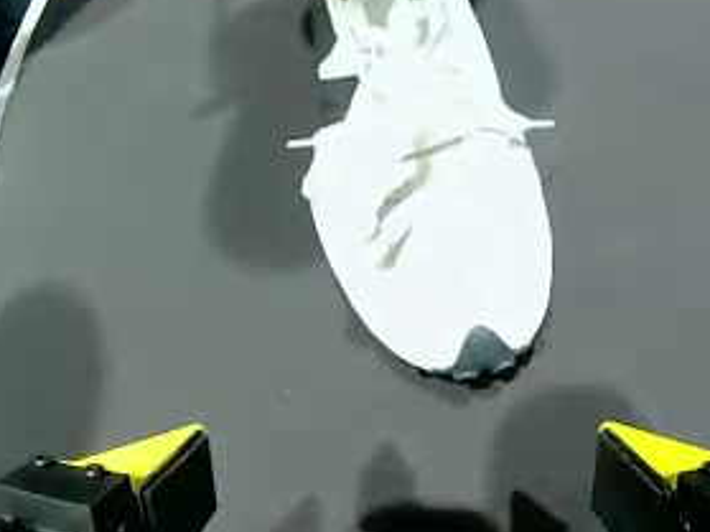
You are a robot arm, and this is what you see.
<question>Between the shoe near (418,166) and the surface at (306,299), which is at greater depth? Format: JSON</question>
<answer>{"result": "surface at (306,299)"}</answer>
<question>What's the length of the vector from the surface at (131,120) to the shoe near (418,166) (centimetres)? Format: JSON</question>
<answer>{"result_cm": 25}</answer>
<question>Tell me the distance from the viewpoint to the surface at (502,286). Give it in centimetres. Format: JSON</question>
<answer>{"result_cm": 19}</answer>
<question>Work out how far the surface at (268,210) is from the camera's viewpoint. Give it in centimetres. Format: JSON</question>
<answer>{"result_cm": 30}</answer>
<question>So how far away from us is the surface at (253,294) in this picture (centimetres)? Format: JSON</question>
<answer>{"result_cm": 28}</answer>
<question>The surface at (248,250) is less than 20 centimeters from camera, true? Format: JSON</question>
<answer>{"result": false}</answer>
